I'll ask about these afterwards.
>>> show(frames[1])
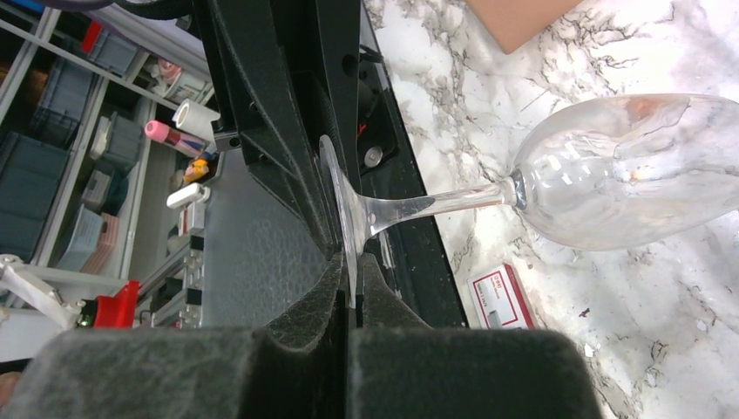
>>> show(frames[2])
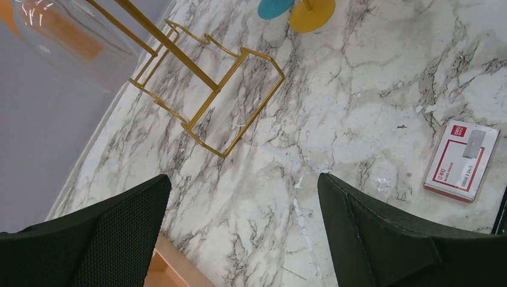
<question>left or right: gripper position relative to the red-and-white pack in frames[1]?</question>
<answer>left</answer>
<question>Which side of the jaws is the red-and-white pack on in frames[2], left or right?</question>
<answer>right</answer>
